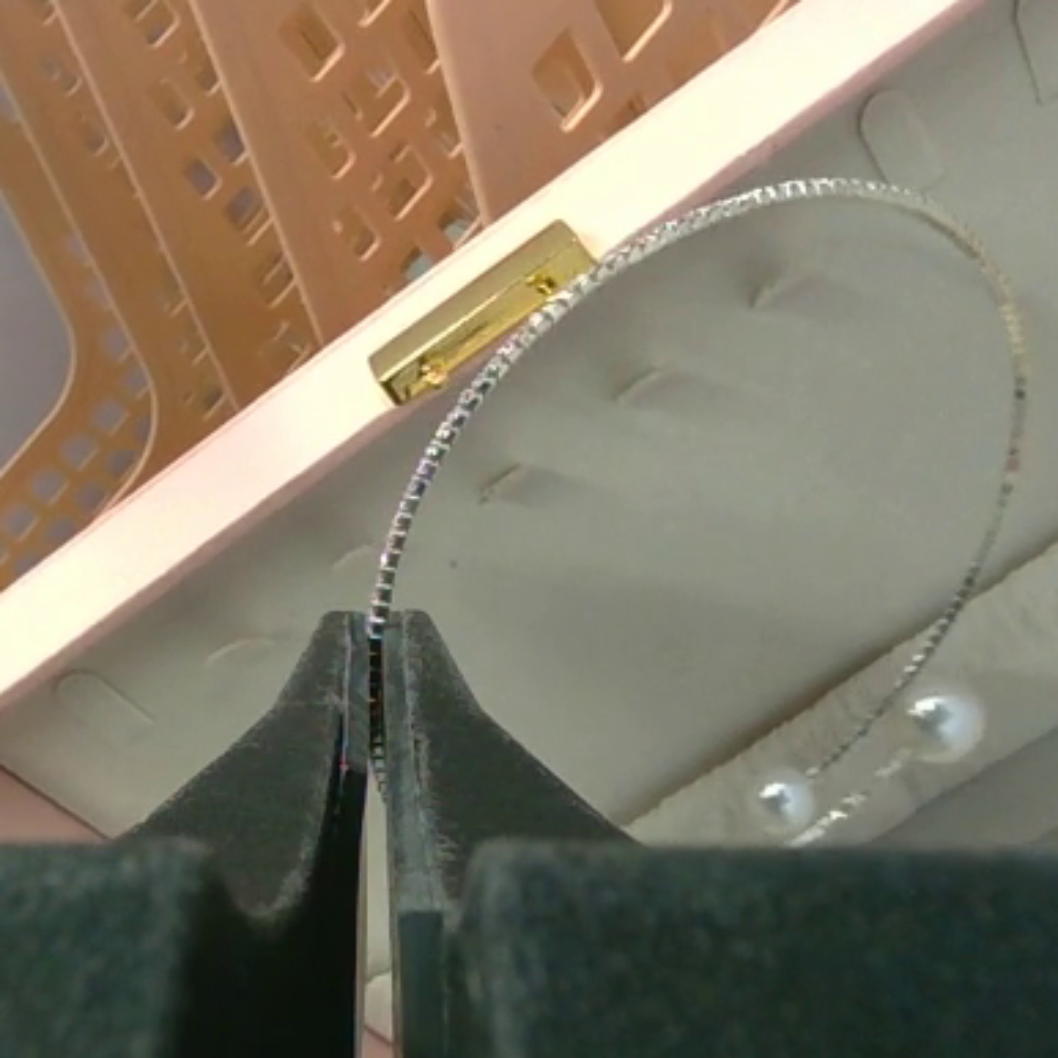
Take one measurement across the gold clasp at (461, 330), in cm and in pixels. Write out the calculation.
Actual size ~ 3.1 cm
Edge pixels: (385, 386), (582, 241)
Apparent size = sqrt((582 - 385)**2 + (386 - 241)**2) = 245 px
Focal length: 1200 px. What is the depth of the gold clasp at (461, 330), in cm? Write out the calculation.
Depth = focal length * actual size / apparent size = 1200 * 3.1 / 245 = 15.2 cm
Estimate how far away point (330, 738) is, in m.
0.100
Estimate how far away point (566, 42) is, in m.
0.197
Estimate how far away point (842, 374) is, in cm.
19.1
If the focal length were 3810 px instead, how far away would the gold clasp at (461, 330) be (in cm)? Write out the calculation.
Depth = focal length * actual size / apparent size = 3810 * 3.1 / 245 = 48.2 cm
